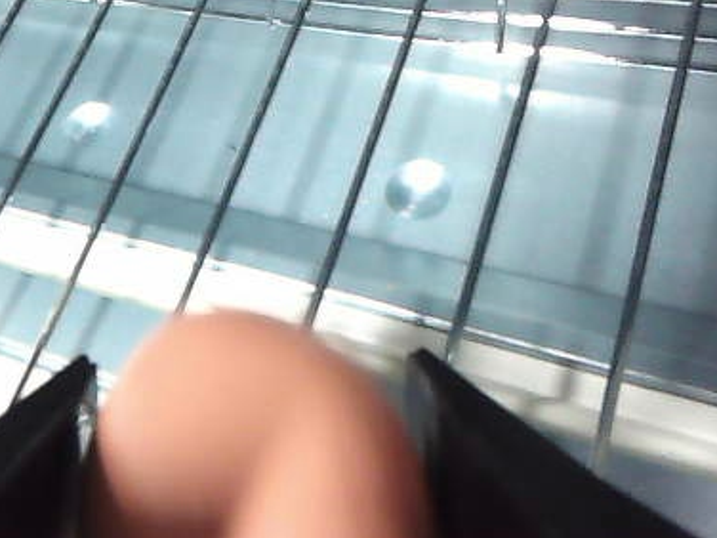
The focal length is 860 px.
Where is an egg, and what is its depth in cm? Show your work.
Position in the image: (258, 502)
Endpoints: (88, 473), (422, 473)
Span in the image = 422 - 88 = 334 px
Actual span: about 3.9 cm
Depth = focal length * actual span / span in the image = 860 * 3.9 / 334 = 10.0 cm
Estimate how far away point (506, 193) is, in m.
0.22
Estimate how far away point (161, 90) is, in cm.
25.1
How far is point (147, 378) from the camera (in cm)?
11.0
